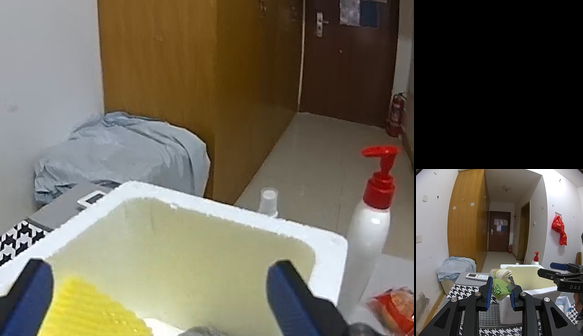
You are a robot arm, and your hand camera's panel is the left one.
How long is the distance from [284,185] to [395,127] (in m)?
1.830

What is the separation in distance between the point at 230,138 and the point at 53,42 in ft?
3.058

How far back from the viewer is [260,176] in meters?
2.344

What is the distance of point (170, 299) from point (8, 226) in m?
1.192

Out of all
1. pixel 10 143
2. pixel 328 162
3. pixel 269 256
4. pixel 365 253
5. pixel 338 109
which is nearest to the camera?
pixel 269 256

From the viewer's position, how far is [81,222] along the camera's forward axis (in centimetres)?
22.2

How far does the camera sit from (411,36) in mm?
2930

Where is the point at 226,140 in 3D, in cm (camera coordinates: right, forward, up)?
(9.6, 164.0, 13.0)

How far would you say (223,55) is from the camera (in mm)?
1387

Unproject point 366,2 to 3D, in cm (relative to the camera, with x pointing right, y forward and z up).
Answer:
(172.8, 300.3, 170.7)

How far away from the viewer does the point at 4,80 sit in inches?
41.75

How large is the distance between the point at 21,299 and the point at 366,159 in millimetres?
2928

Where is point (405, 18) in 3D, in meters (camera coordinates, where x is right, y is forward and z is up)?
(2.130, 2.884, 1.538)

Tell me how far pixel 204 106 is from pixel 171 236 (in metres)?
1.206

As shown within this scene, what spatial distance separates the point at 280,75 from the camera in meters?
2.584

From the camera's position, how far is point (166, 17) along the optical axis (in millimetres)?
1325

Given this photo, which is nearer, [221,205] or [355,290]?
[221,205]

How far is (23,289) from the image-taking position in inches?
3.37

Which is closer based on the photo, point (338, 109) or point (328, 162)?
point (328, 162)

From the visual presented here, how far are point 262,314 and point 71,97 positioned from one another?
4.582 feet

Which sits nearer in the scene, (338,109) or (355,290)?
(355,290)

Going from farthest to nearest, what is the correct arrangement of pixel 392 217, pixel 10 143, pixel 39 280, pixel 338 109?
1. pixel 338 109
2. pixel 392 217
3. pixel 10 143
4. pixel 39 280

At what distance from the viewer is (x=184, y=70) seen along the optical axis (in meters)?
1.396
